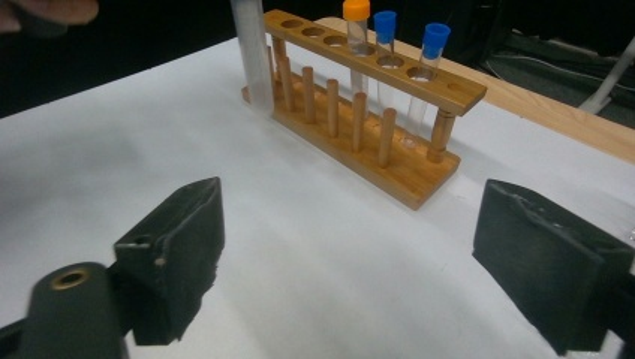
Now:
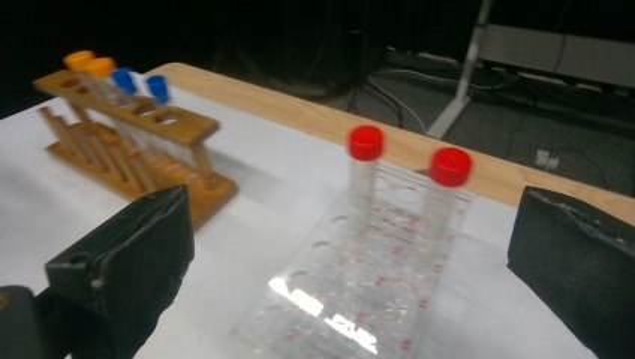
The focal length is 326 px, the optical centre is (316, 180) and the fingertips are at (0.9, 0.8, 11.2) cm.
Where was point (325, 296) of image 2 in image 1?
out of view
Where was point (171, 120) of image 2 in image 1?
[422, 79]
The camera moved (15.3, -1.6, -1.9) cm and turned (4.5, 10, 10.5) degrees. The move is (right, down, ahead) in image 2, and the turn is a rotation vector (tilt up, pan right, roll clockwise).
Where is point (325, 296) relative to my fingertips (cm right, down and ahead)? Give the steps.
In image 1: out of view, so can't triangulate
Depth by eye ≈ 17.4 cm
Right of the camera = (x - centre x) × depth / focal length = (325 - 316) × 17.4 / 326 = 0.5 cm
Down from the camera = (y - centre y) × depth / focal length = (296 - 180) × 17.4 / 326 = 6.2 cm
Offset = (right, down, depth) - fingertips = (0.5, 6.2, 17.4) - (0.9, 0.8, 11.2) = (-0.4, 5.4, 6.2) cm
Between the fingers? no
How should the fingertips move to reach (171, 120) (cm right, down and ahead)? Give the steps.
In image 1: (422, 79)
Lens distortion: small
With the camera's turn undone = (422, 79) rotated by (-4.5, -10, -10.5) degrees = (344, 98)
Parallax in x = 344 - 171 = 173 px
Pixels from centre = 344 - 316 = 28 px
Depth = (focal length × move right - pixels from centre × move ahead) / parallax = (326 × 15.3 - 28 × (-1.9)) / 173 = (4987.8 - (-53.2)) / 173 = 5041 / 173 = 29.1 cm
Right of the camera = (x - centre x) × depth / focal length = (171 - 316) × 29.1 / 326 = -12.9 cm
Down from the camera = (y - centre y) × depth / focal length = (120 - 180) × 29.1 / 326 = -5.4 cm
Offset = (right, down, depth) - fingertips = (-12.9, -5.4, 29.1) - (0.9, 0.8, 11.2) = (-13.8, -6.2, 17.9) cm
Between the fingers? no
